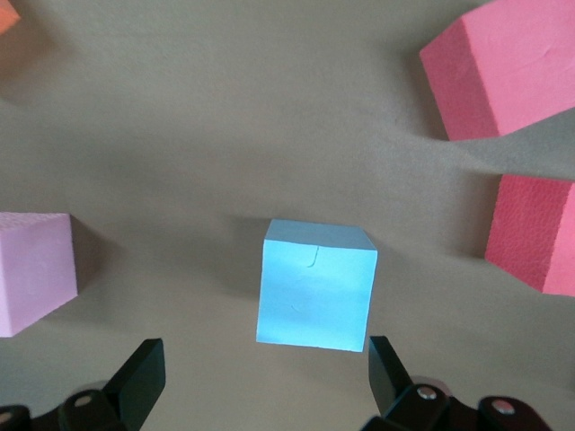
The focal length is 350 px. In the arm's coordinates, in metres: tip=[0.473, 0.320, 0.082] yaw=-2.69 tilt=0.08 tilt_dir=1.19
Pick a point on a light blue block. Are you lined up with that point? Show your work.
Light blue block: pixel (318, 271)
Going straight down, the gripper lands at: (271, 320)
Offset right in the picture ≈ 0.026 m
Offset up in the picture ≈ 0.028 m
Picture right, in the arm's axes = (cos(yaw), sin(yaw)) = (cos(-2.69), sin(-2.69)) = (-0.900, -0.436)
Picture up, in the arm's axes = (-sin(yaw), cos(yaw)) = (0.436, -0.900)
Move = offset right × picture right + offset up × picture up = 0.026 × (-0.900, -0.436) + 0.028 × (0.436, -0.900) = (-0.011, -0.037) m
Goal = tip + move = (0.473, 0.320) + (-0.011, -0.037) = (0.462, 0.283) m
Length of the move = √((-0.011)² + (-0.037)²) = 0.039 m
Lined up (within 0.02 m)? 0.039 ≥ 0.02, so no
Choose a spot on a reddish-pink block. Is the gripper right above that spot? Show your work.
Reddish-pink block: pixel (499, 67)
Going straight down, the gripper lands at: (271, 320)
Offset right in the picture ≈ 0.112 m
Offset up in the picture ≈ 0.128 m
Picture right, in the arm's axes = (cos(yaw), sin(yaw)) = (cos(-2.69), sin(-2.69)) = (-0.900, -0.436)
Picture up, in the arm's axes = (-sin(yaw), cos(yaw)) = (0.436, -0.900)
Move = offset right × picture right + offset up × picture up = 0.112 × (-0.900, -0.436) + 0.128 × (0.436, -0.900) = (-0.045, -0.164) m
Goal = tip + move = (0.473, 0.320) + (-0.045, -0.164) = (0.428, 0.156) m
Length of the move = √((-0.045)² + (-0.164)²) = 0.170 m
Lined up (within 0.02 m)? 0.170 ≥ 0.02, so no
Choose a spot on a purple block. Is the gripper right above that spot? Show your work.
Purple block: pixel (37, 253)
Going straight down, the gripper lands at: (271, 320)
Offset right in the picture ≈ -0.144 m
Offset up in the picture ≈ 0.032 m
Picture right, in the arm's axes = (cos(yaw), sin(yaw)) = (cos(-2.69), sin(-2.69)) = (-0.900, -0.436)
Picture up, in the arm's axes = (-sin(yaw), cos(yaw)) = (0.436, -0.900)
Move = offset right × picture right + offset up × picture up = -0.144 × (-0.900, -0.436) + 0.032 × (0.436, -0.900) = (0.144, 0.034) m
Goal = tip + move = (0.473, 0.320) + (0.144, 0.034) = (0.617, 0.354) m
Length of the move = √(0.144² + 0.034²) = 0.148 m
Lined up (within 0.02 m)? 0.148 ≥ 0.02, so no
